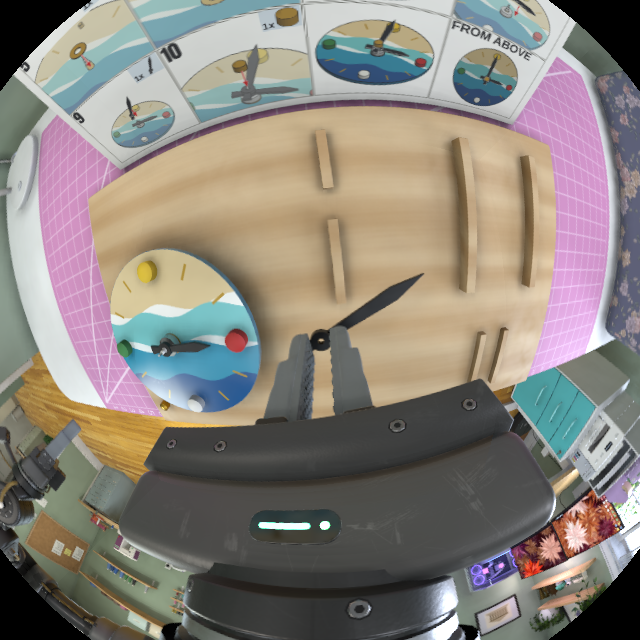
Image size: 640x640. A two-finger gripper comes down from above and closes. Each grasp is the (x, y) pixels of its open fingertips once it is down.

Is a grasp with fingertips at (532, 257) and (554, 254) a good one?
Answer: No

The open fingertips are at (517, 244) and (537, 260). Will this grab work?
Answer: Yes

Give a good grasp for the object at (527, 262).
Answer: [[514, 218], [541, 221]]

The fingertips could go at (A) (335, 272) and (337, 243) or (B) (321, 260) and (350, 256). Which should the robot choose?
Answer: B

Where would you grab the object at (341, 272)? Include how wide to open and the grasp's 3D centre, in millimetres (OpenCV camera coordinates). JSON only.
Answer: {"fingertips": [[317, 262], [355, 259]], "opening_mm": 31, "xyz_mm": [14, -48, 189]}

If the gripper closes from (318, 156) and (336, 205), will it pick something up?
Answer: No

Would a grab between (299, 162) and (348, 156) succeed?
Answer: Yes

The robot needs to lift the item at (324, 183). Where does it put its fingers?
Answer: [[304, 162], [343, 158]]

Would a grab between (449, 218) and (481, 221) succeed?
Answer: Yes

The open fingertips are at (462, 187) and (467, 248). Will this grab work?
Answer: No

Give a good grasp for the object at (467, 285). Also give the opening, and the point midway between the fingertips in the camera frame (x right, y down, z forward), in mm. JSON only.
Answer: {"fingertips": [[450, 213], [480, 215]], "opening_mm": 34, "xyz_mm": [128, -93, 167]}

